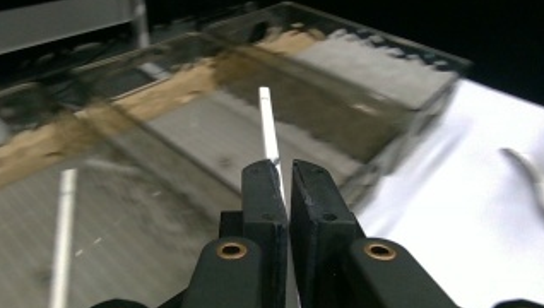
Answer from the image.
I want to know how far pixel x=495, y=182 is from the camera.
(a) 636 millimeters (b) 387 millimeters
(b)
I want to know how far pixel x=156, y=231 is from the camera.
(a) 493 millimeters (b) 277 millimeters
(b)
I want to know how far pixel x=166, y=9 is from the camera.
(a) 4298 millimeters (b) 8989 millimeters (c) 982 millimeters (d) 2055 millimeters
(d)
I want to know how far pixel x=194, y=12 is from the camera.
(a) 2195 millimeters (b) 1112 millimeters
(a)
